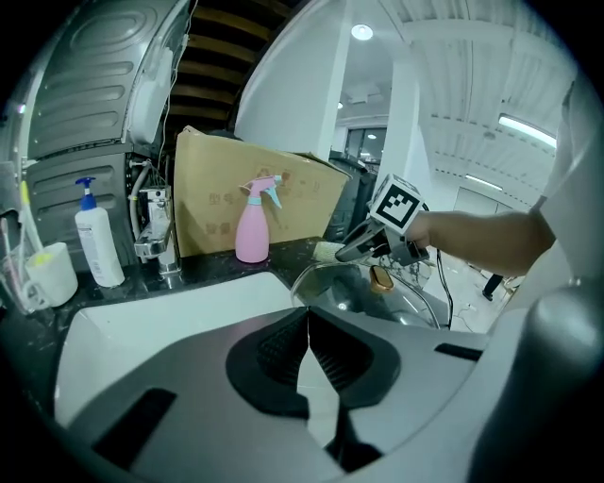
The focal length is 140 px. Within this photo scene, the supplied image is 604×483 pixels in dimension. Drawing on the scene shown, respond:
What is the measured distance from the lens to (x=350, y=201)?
1222 millimetres

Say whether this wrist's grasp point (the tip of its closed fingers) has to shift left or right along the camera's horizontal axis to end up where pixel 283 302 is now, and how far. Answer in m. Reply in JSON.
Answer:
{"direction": "left", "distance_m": 0.045}

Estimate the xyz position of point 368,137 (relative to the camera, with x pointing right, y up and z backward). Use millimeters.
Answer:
(2537, 3949, -4590)

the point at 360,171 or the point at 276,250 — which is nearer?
the point at 276,250

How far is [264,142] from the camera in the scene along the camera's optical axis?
1042mm

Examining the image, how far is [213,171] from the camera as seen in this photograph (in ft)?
0.83

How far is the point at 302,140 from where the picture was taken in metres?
0.73

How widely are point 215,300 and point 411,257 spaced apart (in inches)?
14.63

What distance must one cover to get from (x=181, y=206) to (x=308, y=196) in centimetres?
34.7

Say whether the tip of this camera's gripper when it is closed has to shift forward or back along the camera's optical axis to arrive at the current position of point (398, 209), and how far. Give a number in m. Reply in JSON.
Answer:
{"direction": "forward", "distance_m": 0.083}

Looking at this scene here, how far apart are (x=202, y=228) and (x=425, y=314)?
1.783ft

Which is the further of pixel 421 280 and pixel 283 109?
pixel 283 109

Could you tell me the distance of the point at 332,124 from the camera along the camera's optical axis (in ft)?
2.15

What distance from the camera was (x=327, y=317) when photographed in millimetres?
87

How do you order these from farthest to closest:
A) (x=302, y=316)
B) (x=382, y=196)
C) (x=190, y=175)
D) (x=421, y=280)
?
(x=421, y=280) → (x=190, y=175) → (x=382, y=196) → (x=302, y=316)

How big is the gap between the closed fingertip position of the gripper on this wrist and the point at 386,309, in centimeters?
22.3

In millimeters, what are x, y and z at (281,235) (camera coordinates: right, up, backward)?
(-71, 10, -463)

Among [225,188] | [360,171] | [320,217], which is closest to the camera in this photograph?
[225,188]

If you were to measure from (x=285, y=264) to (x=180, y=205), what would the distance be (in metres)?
0.28

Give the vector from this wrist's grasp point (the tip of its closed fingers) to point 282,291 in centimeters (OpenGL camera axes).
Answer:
(-5.0, -5.5, -16.7)

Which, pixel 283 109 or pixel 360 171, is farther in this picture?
pixel 360 171

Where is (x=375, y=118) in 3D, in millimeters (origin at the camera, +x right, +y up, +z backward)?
(2499, 4190, -3780)

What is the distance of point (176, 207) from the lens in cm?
24.8

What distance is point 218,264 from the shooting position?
30.1cm

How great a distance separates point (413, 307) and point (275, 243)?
0.41 m

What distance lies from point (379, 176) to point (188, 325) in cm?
156.2

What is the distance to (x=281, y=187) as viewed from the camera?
369mm
